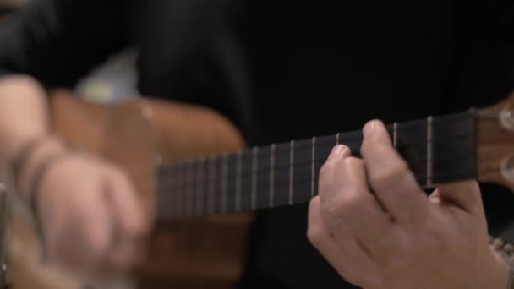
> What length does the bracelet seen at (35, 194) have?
I'd guess 6.8cm.
